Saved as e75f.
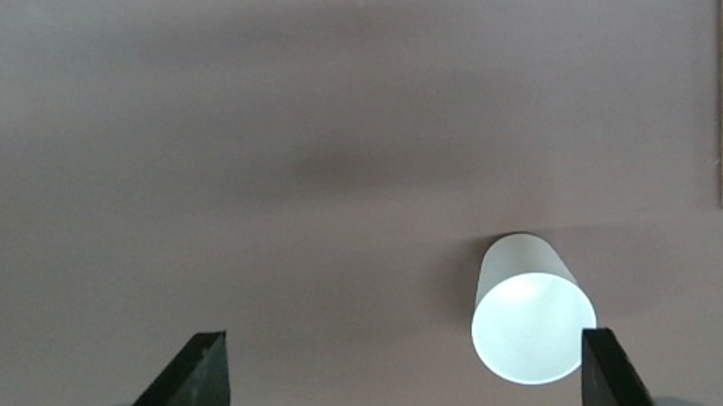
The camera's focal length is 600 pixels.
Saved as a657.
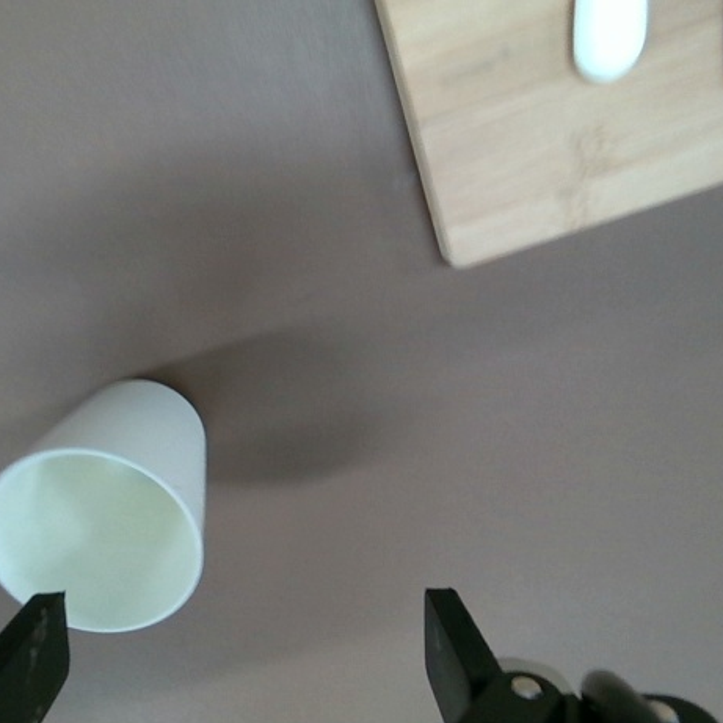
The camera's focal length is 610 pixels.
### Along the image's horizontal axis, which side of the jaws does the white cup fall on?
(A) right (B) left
(B) left

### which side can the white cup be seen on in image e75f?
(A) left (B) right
(B) right

